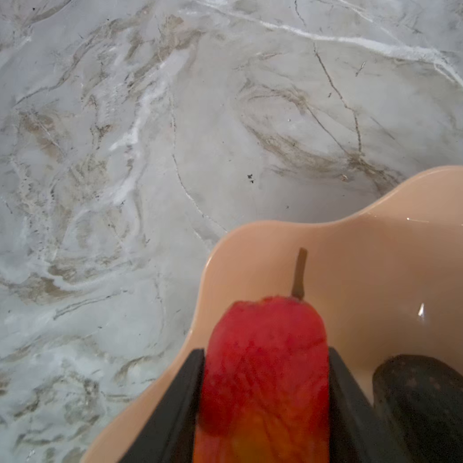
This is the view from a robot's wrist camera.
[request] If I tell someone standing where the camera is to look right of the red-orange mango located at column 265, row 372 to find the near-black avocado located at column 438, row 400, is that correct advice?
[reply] Yes
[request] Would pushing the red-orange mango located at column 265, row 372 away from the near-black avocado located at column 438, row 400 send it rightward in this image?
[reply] No
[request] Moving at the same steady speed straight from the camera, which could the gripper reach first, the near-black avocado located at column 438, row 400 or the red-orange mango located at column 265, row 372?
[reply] The red-orange mango
